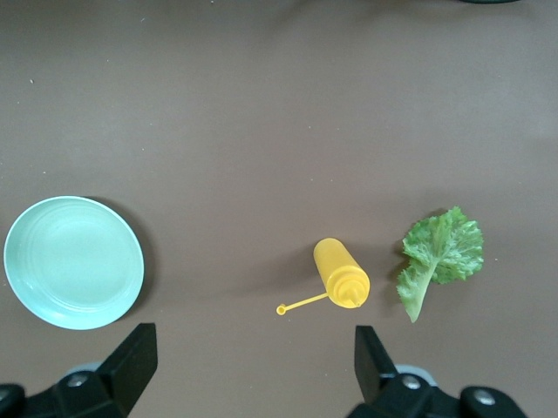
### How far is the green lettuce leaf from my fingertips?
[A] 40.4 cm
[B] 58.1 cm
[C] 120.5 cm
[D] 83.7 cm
[A]

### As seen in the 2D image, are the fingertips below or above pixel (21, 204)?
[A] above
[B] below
[B]

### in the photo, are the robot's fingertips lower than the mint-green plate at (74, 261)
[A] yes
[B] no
[A]

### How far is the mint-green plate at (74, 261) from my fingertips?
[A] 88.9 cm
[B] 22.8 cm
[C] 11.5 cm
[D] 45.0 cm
[D]

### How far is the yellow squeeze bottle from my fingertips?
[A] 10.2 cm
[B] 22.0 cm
[B]

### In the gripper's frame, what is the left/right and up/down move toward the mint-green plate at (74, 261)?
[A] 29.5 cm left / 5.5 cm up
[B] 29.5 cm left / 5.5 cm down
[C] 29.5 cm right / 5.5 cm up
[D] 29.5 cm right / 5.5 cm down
[B]

